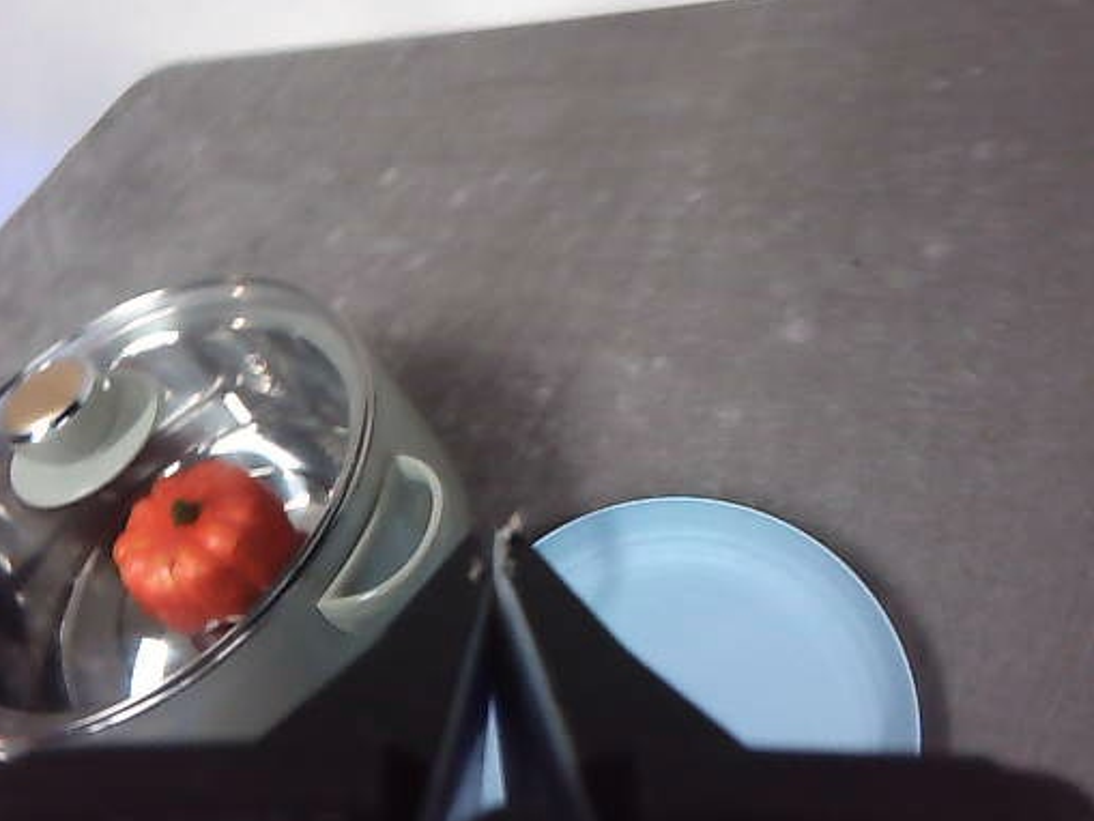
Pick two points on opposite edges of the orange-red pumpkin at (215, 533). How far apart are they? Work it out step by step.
Physical size ≈ 7.4 cm
Edge pixels: (142, 607), (263, 486)
Size in pixels = sqrt((263 - 142)^2 + (607 - 486)^2) = 171 px
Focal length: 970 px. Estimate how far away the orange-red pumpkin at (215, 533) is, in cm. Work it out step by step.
Distance = focal length * physical size / size in pixels = 970 * 7.4 / 171 = 42.0 cm
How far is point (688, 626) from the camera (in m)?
0.44
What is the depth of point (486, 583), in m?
0.11
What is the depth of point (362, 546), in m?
0.38
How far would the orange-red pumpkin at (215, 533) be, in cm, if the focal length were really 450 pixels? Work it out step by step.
Distance = focal length * physical size / size in pixels = 450 * 7.4 / 171 = 19.5 cm
